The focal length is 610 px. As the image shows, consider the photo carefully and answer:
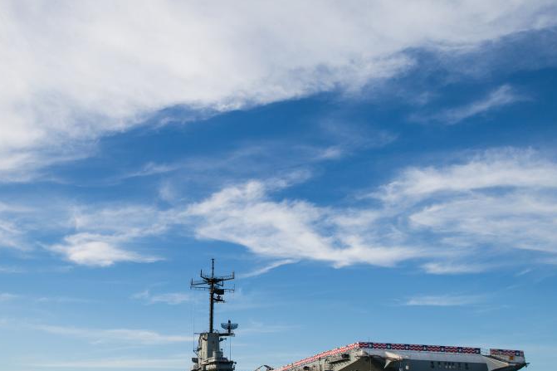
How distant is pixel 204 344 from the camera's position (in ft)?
183

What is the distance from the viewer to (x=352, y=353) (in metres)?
28.7

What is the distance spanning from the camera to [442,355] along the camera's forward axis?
3014 cm

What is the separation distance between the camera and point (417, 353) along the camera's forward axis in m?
29.7
